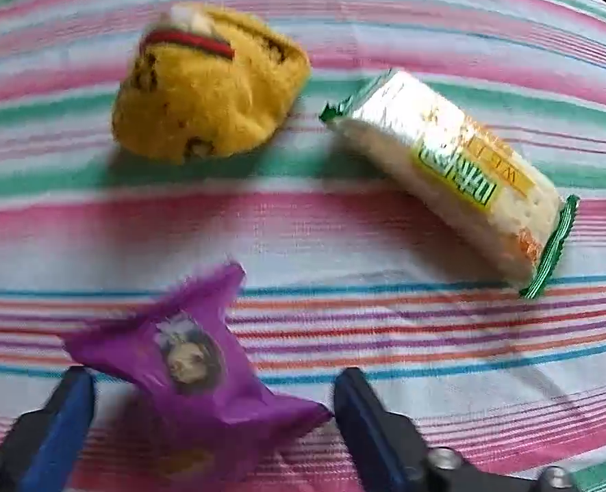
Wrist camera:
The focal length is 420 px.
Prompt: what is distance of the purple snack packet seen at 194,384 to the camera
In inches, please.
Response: around 3.8 in

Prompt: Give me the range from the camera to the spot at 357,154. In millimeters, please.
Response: around 166 mm

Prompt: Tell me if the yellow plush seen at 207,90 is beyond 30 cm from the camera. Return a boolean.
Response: false

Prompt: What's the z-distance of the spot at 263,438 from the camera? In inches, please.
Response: around 4.3 in

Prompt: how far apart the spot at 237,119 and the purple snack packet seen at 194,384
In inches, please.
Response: around 3.4 in

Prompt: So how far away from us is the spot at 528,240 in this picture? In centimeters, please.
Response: around 13.7 cm

